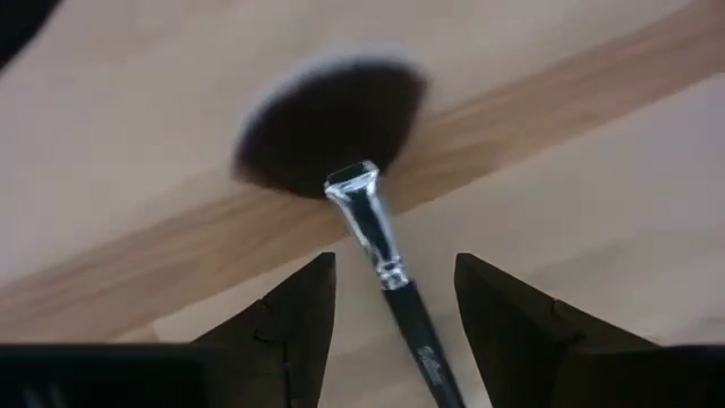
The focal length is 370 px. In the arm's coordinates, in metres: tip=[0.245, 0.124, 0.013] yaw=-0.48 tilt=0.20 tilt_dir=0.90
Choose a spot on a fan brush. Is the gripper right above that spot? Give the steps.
Fan brush: at (363, 193)
Spot straight below the gripper: (390, 249)
Offset right in the picture ≈ -0.010 m
Offset up in the picture ≈ 0.022 m
Picture right, in the arm's axes = (cos(yaw), sin(yaw)) = (cos(-0.48), sin(-0.48)) = (0.887, -0.462)
Picture up, in the arm's axes = (-sin(yaw), cos(yaw)) = (0.462, 0.887)
Move = offset right × picture right + offset up × picture up = -0.010 × (0.887, -0.462) + 0.022 × (0.462, 0.887) = (0.001, 0.024) m
Goal = tip + move = (0.245, 0.124) + (0.001, 0.024) = (0.246, 0.148) m
Length of the move = √(0.001² + 0.024²) = 0.024 m
Lined up (within 0.02 m)? 0.024 ≥ 0.02, so no
